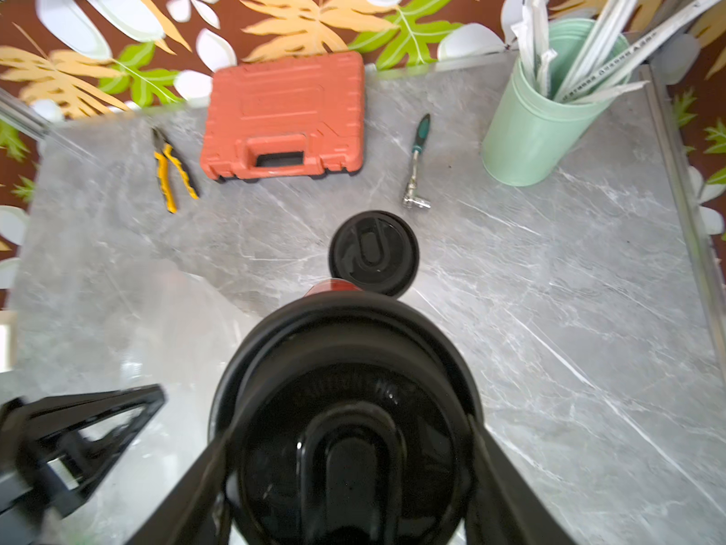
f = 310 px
Depth to the orange toolbox @ <283, 117>, please. I need it in centimeters. 48.0 cm
Measure the straight-line distance from the orange toolbox @ <283, 117> to the grey table @ <561, 307>. I need it in centimeters. 48.2 cm
the depth at the grey table @ <561, 307>? I need it in centimeters. 44.0 cm
Let me know the depth of pixel <646, 145>. I need it in centimeters. 47.8 cm
Estimate the real-world distance between pixel <291, 247> and pixel <99, 360>. I need it in centimeters. 37.4 cm
Estimate the camera's range to pixel <272, 49>. I need it in centimeters. 51.8 cm
depth from camera for pixel <291, 247>
I need it in centimeters. 49.2 cm
What's the depth to pixel <177, 525>? I need it in centimeters. 6.1 cm
